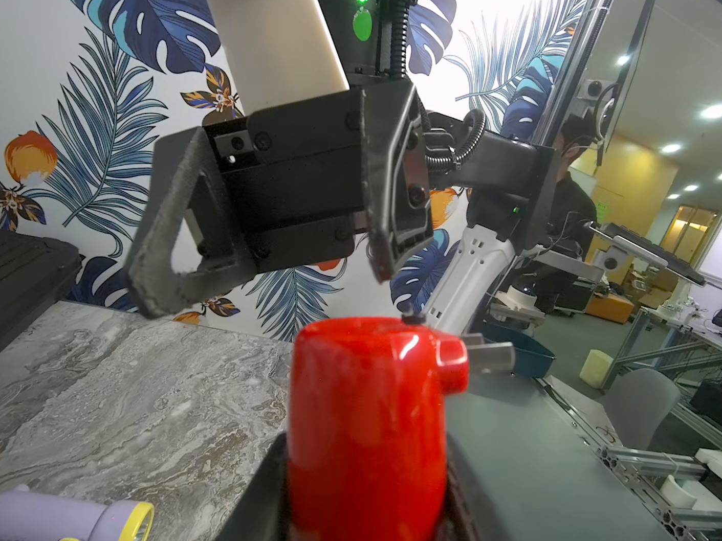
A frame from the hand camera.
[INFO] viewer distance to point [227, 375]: 56.1 cm.
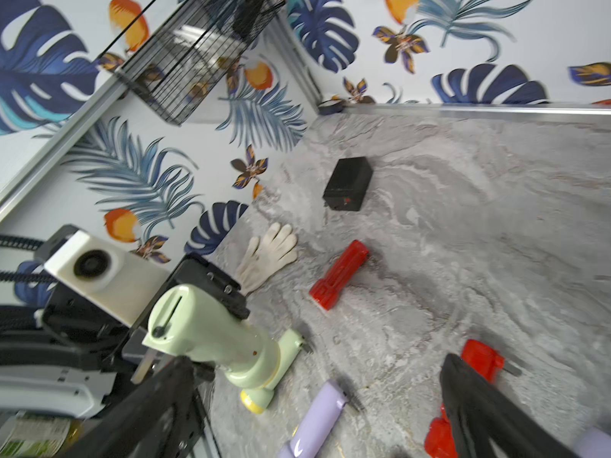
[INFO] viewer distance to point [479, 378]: 7.7 cm.
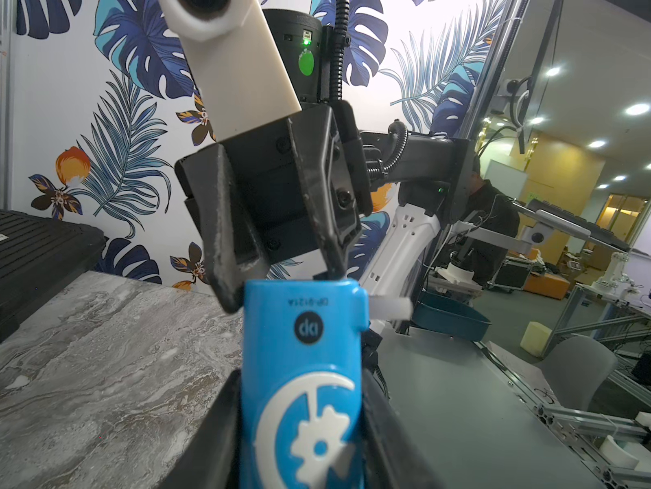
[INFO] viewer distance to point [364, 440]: 7.7 cm.
